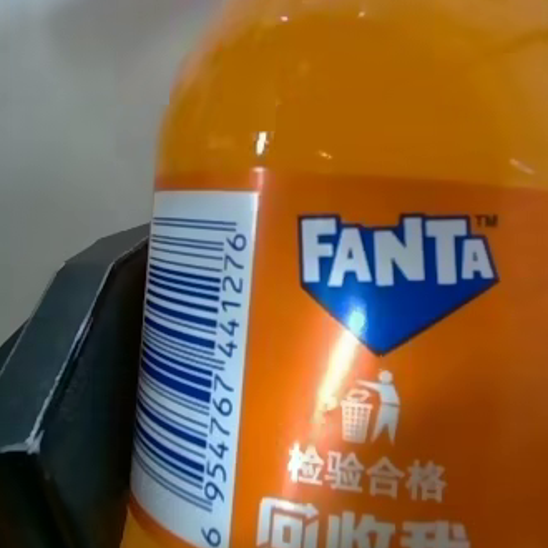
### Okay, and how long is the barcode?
3.4 centimeters or so.

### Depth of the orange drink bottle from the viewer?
5.9 centimeters or so.

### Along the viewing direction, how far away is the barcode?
About 6.5 centimeters from the camera.

